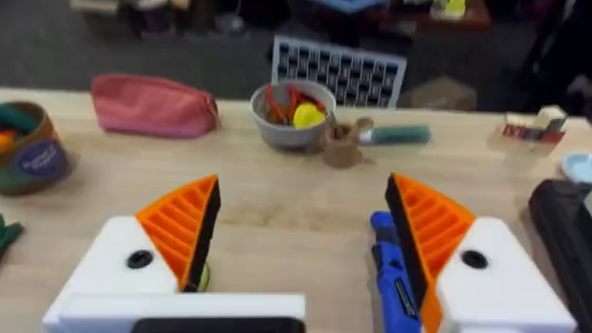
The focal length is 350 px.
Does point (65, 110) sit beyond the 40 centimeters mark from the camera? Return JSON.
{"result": true}
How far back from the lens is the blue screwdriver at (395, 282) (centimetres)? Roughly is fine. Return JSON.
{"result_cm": 41}
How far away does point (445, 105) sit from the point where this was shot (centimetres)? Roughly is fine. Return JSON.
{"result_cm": 207}
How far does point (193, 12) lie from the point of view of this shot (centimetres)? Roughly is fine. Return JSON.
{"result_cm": 307}
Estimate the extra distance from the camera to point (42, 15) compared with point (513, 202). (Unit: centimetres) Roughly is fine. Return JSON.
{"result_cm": 296}
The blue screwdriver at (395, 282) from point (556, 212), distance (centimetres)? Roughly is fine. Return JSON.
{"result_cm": 25}
